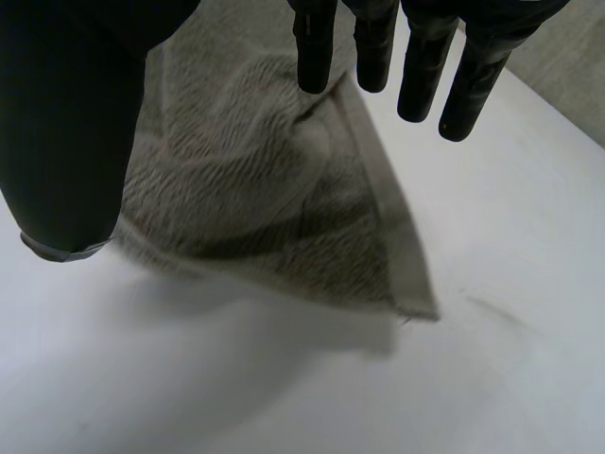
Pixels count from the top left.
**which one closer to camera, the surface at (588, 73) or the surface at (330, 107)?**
The surface at (330, 107).

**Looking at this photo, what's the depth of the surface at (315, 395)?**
Approximately 159 mm.

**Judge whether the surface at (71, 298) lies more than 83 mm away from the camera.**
Yes.

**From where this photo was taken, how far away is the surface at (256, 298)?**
Approximately 188 mm.

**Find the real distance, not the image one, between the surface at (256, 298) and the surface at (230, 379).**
Approximately 43 mm.

